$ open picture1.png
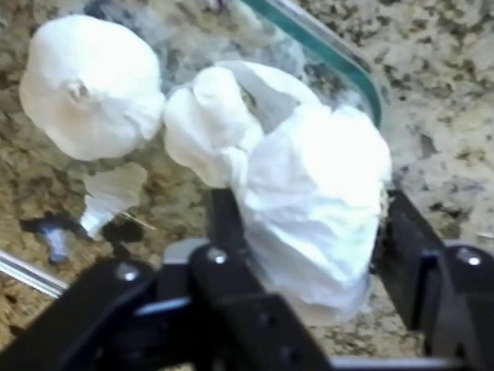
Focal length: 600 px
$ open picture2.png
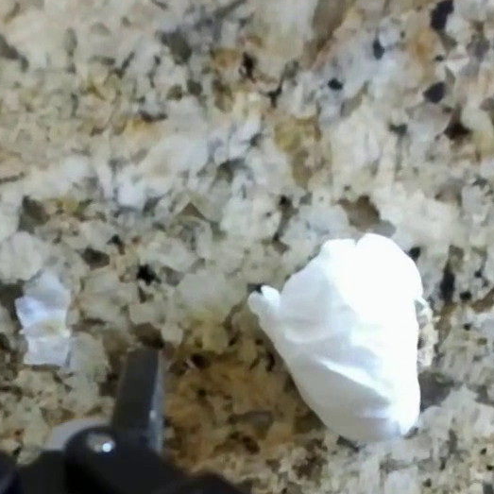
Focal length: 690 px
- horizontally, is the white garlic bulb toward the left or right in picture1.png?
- left
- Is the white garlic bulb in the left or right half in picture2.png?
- right
